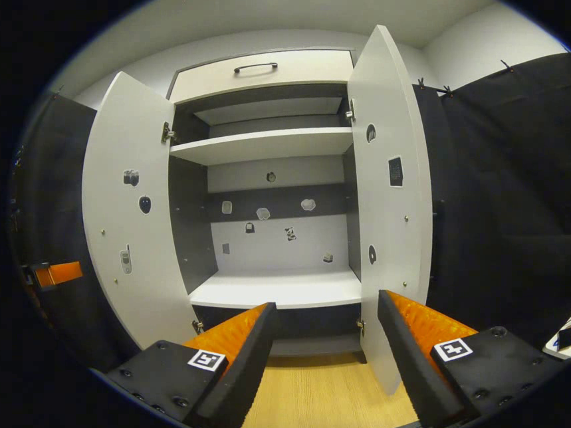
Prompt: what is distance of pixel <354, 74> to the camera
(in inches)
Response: 8.6 inches, roughly.

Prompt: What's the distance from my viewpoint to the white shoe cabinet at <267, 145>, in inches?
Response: 12.7 inches from the camera.

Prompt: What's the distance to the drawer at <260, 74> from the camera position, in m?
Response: About 0.256 metres.

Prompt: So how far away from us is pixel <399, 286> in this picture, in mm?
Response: Its depth is about 156 millimetres.

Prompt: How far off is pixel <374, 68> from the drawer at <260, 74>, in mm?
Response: Approximately 180 millimetres.

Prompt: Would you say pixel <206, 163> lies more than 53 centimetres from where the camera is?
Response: no

